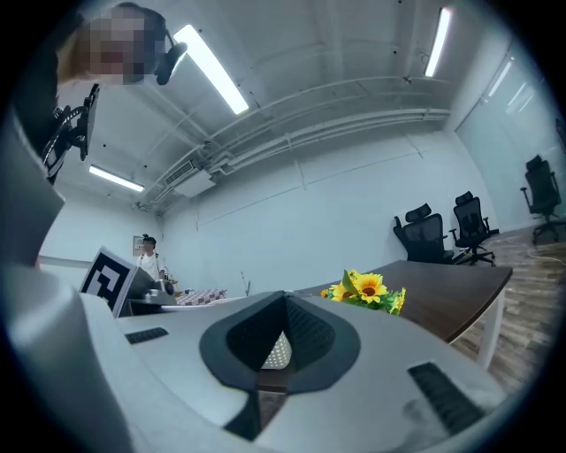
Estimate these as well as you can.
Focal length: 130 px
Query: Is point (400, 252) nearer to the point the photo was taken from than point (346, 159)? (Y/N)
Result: Y
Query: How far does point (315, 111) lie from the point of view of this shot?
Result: 7.2 ft
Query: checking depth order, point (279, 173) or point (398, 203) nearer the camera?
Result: Point (398, 203)
